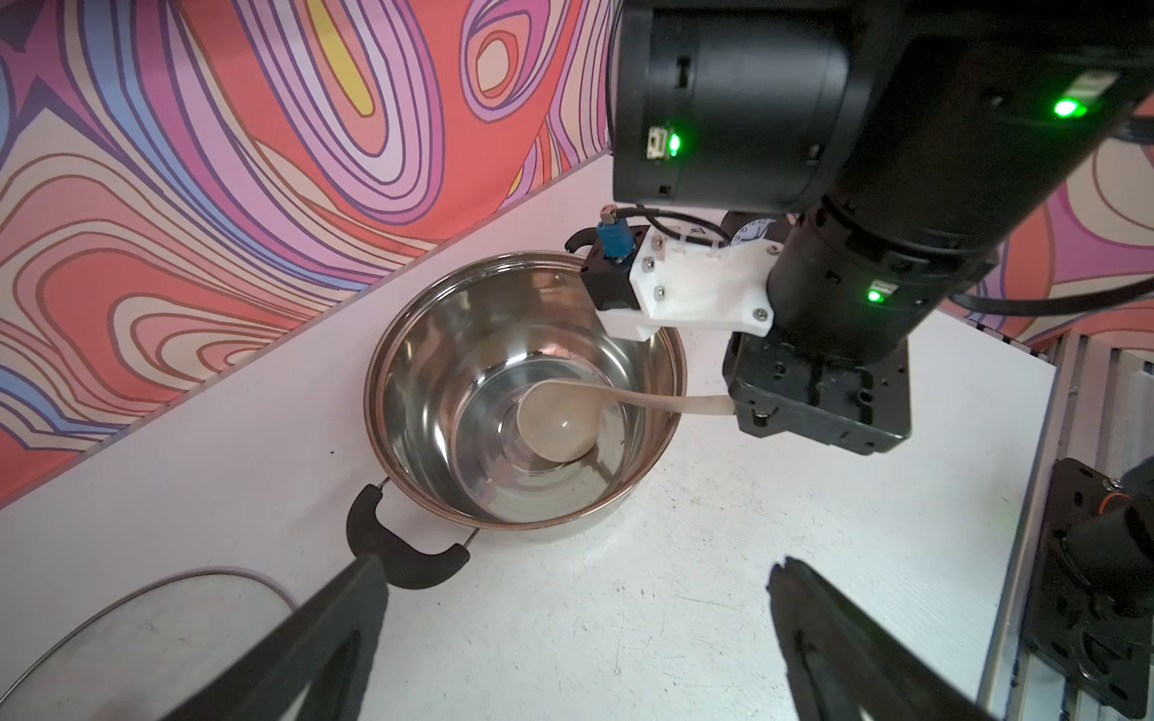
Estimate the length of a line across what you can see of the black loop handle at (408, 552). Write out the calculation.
Actual size ~ 7.8 cm
Endpoints: (349, 511), (447, 579)
Size in the image = sqrt((447 - 349)**2 + (579 - 511)**2) = 119 px
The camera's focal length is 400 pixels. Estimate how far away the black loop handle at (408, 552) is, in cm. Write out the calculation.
Depth = focal length * actual size / size in the image = 400 * 7.8 / 119 = 26.2 cm
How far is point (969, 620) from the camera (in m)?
0.327
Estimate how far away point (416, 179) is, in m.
0.573
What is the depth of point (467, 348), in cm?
41.5
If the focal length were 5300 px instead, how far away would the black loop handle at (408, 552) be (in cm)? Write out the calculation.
Depth = focal length * actual size / size in the image = 5300 * 7.8 / 119 = 347.4 cm
